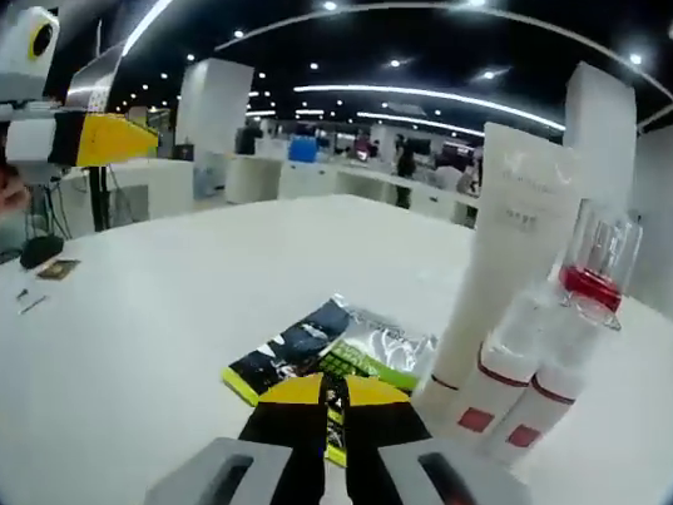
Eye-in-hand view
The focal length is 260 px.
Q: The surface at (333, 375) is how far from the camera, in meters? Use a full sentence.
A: The camera sees the surface at (333, 375) at a depth of 0.186 metres.
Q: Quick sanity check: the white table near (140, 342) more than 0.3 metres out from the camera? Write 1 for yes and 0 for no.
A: 0
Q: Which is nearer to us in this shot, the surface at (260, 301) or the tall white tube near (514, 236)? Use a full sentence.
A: Depth-wise, of the surface at (260, 301) and the tall white tube near (514, 236), the nearer is the tall white tube near (514, 236).
